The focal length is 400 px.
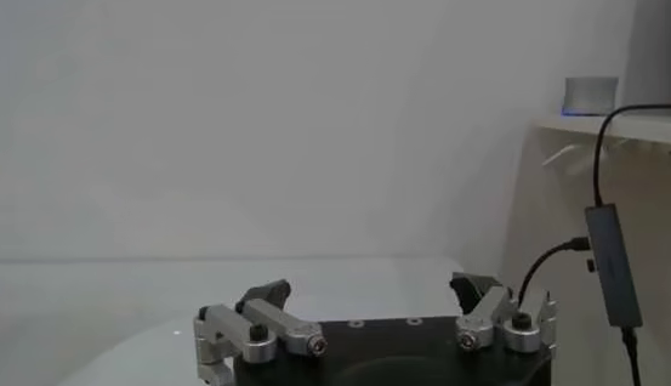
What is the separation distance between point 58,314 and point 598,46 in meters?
0.80

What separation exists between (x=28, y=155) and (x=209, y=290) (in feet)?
1.12

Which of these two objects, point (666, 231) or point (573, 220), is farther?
point (573, 220)

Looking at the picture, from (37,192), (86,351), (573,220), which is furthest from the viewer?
(37,192)

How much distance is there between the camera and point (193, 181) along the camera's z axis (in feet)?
1.99

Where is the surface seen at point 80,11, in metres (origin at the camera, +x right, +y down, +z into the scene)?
(-0.344, -0.245, 0.546)

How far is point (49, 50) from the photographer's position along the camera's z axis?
1.830 feet

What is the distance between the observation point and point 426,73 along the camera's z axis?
572 millimetres

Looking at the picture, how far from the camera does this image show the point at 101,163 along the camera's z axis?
23.49 inches

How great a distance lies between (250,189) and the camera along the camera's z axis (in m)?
0.61

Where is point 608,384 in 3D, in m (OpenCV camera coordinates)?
(0.380, 0.266, 0.537)

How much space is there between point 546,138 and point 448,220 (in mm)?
187

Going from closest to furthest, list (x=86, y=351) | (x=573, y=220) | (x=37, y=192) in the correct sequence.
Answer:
(x=86, y=351), (x=573, y=220), (x=37, y=192)

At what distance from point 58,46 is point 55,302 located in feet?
1.12

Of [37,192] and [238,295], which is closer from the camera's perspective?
[238,295]

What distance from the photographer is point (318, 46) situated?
56.2 cm

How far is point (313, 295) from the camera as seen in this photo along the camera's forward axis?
0.50 m

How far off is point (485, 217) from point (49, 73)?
67.3cm

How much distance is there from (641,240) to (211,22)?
0.64 meters

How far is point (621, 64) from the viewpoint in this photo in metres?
0.57

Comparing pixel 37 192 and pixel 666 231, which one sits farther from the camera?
pixel 37 192

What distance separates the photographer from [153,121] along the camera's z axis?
584mm

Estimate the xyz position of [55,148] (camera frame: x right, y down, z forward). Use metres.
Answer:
(-0.407, -0.064, 0.590)
